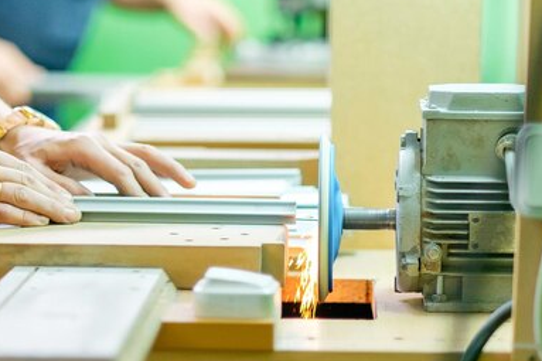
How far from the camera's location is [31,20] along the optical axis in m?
3.76

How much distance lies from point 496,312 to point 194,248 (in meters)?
0.31

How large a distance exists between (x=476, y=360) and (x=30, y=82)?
219cm

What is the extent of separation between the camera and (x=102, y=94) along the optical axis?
10.2 feet

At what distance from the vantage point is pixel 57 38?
387 cm

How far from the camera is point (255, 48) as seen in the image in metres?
4.16

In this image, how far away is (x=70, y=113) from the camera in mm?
4828

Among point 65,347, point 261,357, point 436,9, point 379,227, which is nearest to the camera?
point 65,347

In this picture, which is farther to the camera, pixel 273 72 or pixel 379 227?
pixel 273 72

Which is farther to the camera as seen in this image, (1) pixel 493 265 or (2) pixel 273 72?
(2) pixel 273 72

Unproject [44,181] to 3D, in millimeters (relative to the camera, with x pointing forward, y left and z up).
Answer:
(1452, 265, -2)

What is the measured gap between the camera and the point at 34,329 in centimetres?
98

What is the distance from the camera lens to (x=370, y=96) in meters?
1.97

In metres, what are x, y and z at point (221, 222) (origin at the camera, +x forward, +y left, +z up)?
(1.43, 0.06, -0.05)

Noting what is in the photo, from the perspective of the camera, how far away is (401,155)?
1330 millimetres

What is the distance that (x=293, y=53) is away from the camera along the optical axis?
394 cm

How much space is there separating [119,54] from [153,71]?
15 centimetres

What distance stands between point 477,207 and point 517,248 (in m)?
0.17

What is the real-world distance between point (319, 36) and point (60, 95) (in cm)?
134

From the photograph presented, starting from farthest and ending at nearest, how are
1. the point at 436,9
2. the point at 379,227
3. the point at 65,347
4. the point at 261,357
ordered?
the point at 436,9 → the point at 379,227 → the point at 261,357 → the point at 65,347

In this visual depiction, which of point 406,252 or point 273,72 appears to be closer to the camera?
point 406,252

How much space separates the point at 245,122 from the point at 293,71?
4.08 feet

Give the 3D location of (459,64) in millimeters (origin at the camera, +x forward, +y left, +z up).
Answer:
(1974, -293, 181)
